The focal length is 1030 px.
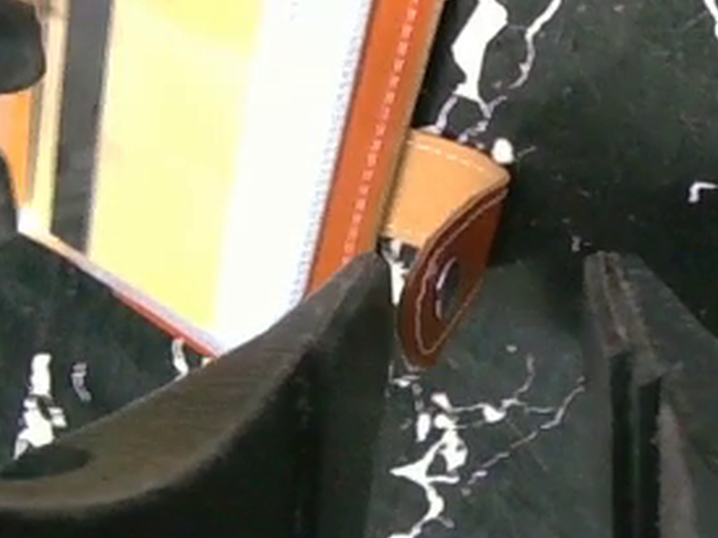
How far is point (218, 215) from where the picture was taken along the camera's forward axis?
0.200 metres

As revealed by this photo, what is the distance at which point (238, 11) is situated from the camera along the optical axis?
0.182 meters

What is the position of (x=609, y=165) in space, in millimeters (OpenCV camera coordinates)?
(42, -17, 167)

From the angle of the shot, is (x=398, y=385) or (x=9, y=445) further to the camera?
(x=9, y=445)

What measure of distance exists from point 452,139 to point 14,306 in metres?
0.128

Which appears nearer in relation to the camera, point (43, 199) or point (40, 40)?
point (40, 40)

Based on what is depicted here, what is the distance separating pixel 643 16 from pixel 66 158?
0.395 feet

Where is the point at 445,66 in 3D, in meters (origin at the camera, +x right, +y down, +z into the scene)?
(0.015, -0.035, 0.178)

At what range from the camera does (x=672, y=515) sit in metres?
0.079

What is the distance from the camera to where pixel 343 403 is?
118 mm

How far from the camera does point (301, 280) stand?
19.4cm

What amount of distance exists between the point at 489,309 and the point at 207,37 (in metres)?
0.071

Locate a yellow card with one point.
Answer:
[176, 82]

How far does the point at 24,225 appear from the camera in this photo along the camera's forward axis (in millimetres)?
231

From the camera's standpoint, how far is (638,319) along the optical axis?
110 millimetres

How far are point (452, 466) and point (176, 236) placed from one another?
0.229 ft

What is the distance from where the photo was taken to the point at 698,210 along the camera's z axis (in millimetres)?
162

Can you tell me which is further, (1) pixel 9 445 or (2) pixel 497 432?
(1) pixel 9 445
